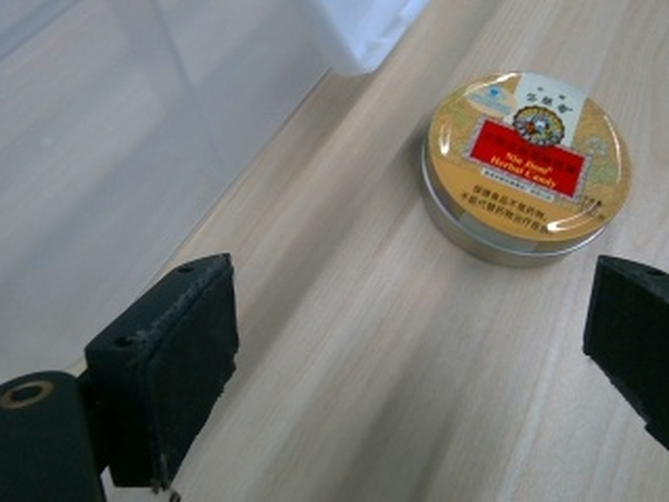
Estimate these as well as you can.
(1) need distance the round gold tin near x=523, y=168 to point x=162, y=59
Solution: 15.7 centimetres
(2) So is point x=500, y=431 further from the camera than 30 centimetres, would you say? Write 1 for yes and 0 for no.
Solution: 0
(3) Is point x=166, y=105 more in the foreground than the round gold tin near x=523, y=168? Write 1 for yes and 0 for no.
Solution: 0
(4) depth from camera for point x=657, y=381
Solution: 7.2 centimetres
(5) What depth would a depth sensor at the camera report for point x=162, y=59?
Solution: 20.1 centimetres
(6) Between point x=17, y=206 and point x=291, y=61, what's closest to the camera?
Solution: point x=17, y=206
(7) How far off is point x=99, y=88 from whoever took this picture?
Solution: 19.5 centimetres
